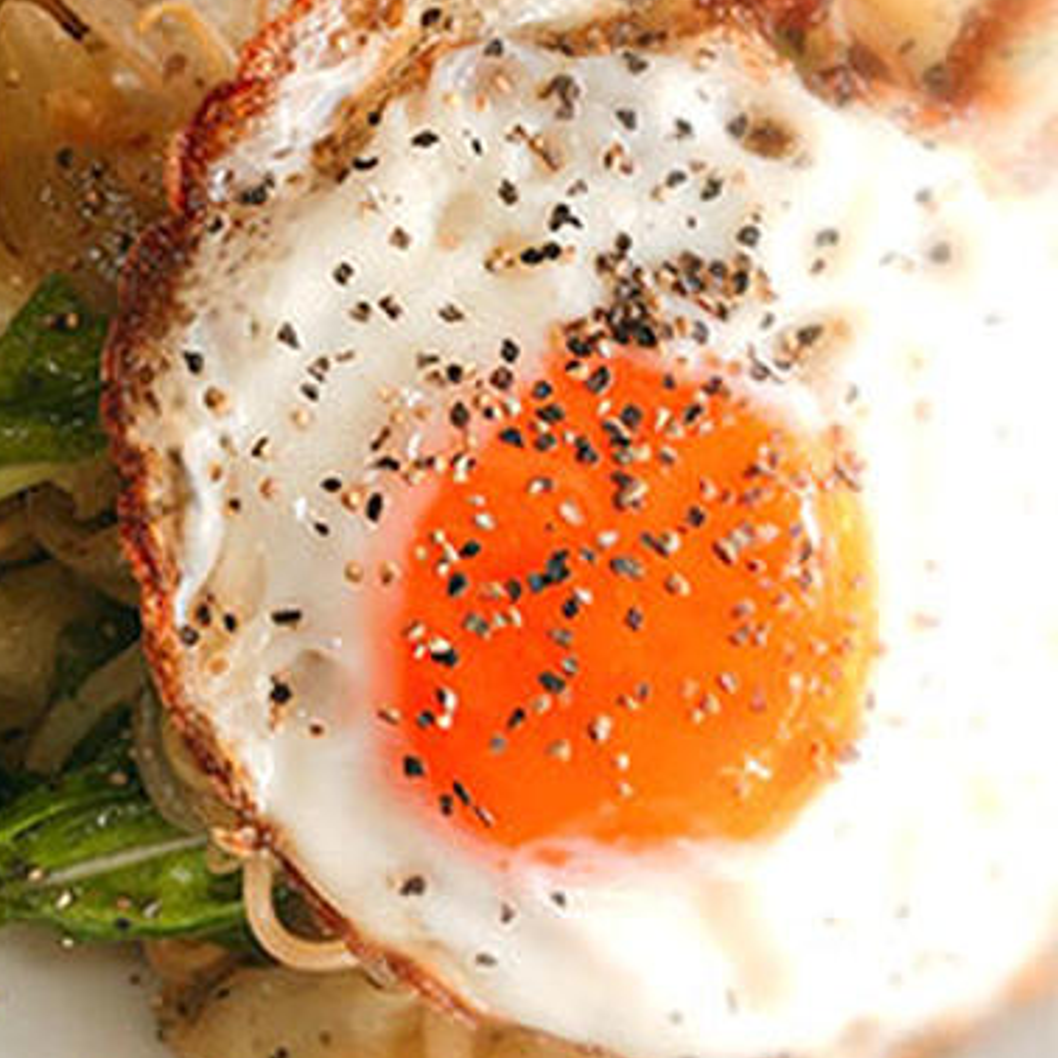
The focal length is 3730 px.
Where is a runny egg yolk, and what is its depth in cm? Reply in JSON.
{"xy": [622, 611], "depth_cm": 28.8}
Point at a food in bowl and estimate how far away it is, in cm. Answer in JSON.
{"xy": [393, 398], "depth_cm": 29.3}
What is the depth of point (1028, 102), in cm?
31.2
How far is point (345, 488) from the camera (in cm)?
29.3
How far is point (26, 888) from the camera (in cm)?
32.1
